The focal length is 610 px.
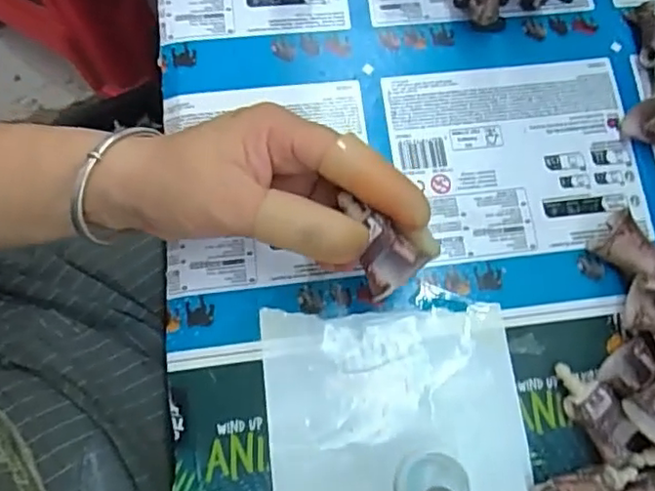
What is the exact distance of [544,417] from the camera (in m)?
0.30

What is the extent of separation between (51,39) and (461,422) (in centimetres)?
97.4

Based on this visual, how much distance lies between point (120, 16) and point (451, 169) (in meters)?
0.85

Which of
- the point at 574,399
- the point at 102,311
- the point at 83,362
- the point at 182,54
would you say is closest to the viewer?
the point at 574,399

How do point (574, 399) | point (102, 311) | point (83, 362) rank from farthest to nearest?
point (102, 311) > point (83, 362) > point (574, 399)

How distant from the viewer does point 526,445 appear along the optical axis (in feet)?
0.98

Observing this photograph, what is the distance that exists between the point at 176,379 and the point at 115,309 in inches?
5.49

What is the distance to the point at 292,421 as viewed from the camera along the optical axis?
297 mm

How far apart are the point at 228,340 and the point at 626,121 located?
0.793ft

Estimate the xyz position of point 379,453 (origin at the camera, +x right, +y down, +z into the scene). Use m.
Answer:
(0.025, 0.097, 0.293)

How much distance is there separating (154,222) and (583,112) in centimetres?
23.6

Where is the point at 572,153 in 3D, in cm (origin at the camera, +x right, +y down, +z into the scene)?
(13.5, -5.0, 32.9)

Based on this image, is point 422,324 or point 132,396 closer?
point 422,324

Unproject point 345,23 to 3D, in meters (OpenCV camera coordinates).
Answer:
(0.010, -0.127, 0.343)

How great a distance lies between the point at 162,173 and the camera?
0.27m

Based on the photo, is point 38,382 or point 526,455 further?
point 38,382

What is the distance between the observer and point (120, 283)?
16.64 inches

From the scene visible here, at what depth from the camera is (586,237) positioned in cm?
31.9

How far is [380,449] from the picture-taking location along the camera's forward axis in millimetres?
293

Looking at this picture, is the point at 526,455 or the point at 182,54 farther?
the point at 182,54

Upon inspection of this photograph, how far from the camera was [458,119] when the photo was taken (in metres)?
0.33

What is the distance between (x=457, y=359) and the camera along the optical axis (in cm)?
30.8

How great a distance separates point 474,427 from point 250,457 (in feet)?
0.35
